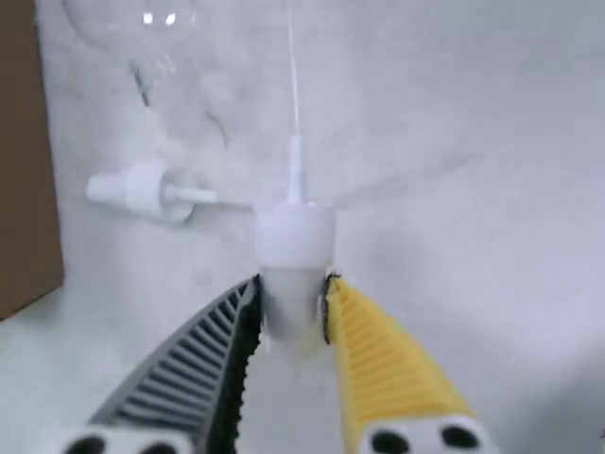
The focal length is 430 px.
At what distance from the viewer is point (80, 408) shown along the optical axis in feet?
0.82

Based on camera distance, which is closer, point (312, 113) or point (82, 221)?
point (312, 113)

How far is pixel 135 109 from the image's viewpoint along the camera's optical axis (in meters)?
0.18

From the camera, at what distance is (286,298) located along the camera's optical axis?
12.2 cm

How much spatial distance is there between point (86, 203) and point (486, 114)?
17.4cm

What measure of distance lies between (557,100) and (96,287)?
211 millimetres

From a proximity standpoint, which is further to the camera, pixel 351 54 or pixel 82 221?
pixel 82 221

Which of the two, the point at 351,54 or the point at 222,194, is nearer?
the point at 351,54

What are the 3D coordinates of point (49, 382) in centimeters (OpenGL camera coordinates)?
(-15.0, -9.1, -25.2)

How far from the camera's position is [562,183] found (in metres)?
0.14

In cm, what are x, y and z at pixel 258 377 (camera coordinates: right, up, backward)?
(-2.1, -7.1, -20.1)

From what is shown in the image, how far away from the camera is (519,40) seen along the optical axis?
0.430ft

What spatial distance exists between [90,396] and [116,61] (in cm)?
18.4

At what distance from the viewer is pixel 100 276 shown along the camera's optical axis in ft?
0.69

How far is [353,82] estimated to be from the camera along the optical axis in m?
0.15

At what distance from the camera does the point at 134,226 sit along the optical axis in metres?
0.19

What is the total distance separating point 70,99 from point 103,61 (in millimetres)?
24

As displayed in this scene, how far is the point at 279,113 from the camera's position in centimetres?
16.0

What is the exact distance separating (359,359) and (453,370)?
93 millimetres

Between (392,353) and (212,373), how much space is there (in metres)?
0.04

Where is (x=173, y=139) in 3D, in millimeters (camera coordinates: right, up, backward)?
(-54, 36, -176)
